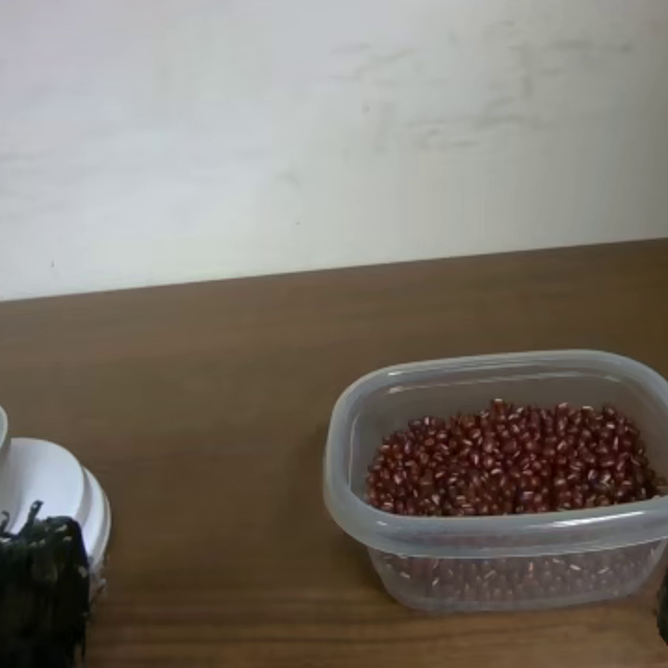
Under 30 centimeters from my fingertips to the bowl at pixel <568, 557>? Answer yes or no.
yes
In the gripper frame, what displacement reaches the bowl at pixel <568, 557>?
right by 7.3 centimeters, down by 11.1 centimeters, forward by 11.1 centimeters
